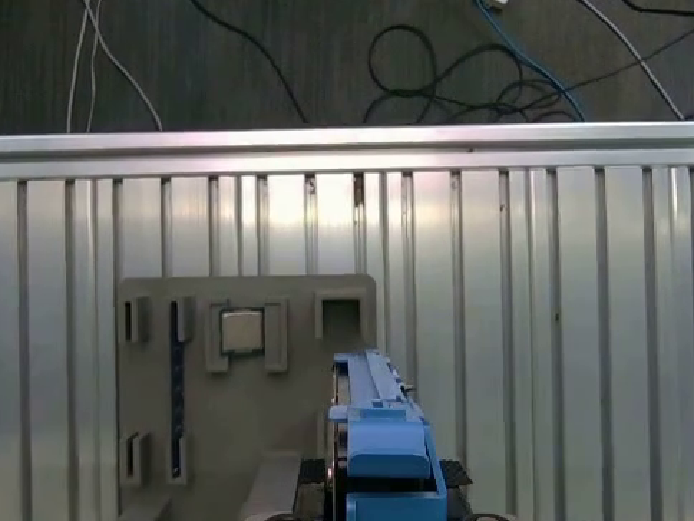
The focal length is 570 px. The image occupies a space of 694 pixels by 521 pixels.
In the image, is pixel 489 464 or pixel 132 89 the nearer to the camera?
pixel 489 464

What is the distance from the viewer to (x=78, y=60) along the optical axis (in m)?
1.33

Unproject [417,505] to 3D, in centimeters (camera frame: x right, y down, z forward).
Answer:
(1.5, 5.2, 11.9)

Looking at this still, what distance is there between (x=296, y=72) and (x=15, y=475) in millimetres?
1073

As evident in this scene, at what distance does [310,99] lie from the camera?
132.5 cm

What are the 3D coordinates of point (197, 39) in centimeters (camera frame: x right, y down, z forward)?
(-35.0, -51.6, 132.7)

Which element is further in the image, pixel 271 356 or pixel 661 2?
pixel 661 2

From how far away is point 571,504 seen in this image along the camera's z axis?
46.4 cm

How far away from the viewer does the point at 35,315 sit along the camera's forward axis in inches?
18.30

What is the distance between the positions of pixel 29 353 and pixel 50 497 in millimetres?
120

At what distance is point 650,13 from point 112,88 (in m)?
1.28

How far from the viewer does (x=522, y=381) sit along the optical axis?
1.531ft

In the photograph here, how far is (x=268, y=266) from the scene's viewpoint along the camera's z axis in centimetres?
46.8

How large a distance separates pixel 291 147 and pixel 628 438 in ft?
1.20

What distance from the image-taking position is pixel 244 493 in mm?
453

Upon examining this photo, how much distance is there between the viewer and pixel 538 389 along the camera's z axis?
46.8 cm

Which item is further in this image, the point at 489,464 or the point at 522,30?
the point at 522,30

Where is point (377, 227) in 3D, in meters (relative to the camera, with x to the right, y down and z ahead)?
(0.025, -0.027, 0.470)

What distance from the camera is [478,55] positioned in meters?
1.33

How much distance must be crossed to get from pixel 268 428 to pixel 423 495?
1.159ft

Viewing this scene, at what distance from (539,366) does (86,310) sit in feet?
1.23
